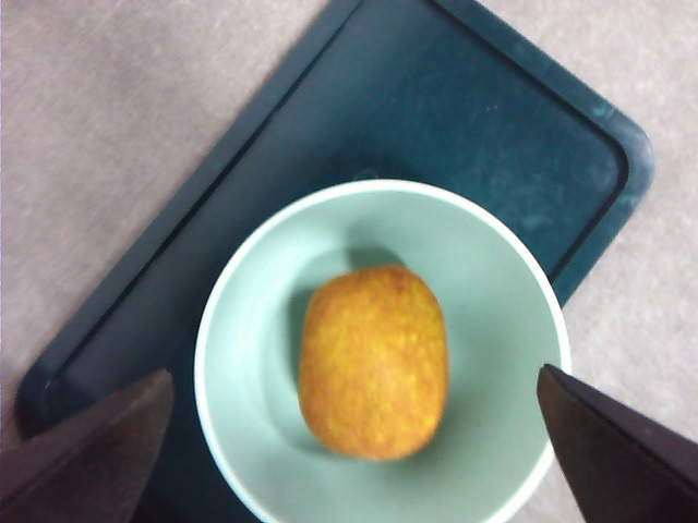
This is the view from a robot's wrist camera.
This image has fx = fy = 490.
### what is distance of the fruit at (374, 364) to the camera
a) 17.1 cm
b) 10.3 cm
a)

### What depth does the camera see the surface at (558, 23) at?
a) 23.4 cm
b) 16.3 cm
a)

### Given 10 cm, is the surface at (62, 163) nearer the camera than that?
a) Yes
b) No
b)

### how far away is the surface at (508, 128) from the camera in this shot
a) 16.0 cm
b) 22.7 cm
b)

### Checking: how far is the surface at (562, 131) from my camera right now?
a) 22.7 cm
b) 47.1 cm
a)

